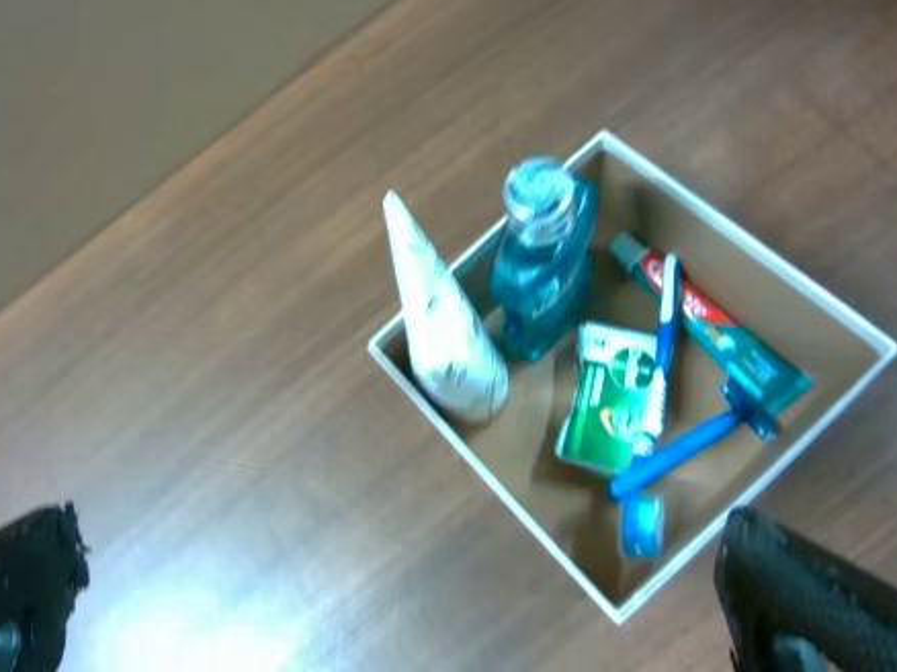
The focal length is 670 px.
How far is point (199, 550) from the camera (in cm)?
47.0
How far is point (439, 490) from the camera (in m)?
0.441
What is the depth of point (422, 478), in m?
0.446
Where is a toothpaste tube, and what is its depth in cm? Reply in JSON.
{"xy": [777, 384], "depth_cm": 40.2}
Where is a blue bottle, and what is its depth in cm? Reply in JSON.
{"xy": [545, 259], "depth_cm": 32.8}
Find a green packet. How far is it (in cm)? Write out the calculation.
Pixel: (617, 351)
Edges: (593, 470), (622, 328)
Size in the image = sqrt((622 - 593)^2 + (470 - 328)^2) = 145 px
Actual size: about 9.1 cm
Depth = focal length * actual size / size in the image = 670 * 9.1 / 145 = 42.0 cm
